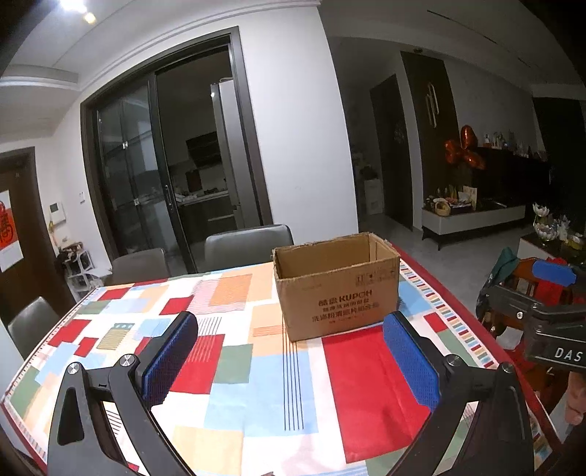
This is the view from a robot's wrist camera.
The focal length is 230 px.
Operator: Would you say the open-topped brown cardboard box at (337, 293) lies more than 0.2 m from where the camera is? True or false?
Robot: true
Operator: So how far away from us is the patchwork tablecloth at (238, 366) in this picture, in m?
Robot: about 0.39 m
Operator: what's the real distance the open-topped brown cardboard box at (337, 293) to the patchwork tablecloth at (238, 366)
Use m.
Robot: about 0.24 m
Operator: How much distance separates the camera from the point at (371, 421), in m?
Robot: about 0.24 m
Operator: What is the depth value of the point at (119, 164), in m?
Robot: about 1.40 m
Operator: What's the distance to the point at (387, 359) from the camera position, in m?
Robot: about 0.34 m
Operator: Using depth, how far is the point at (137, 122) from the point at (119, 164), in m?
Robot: about 0.40 m
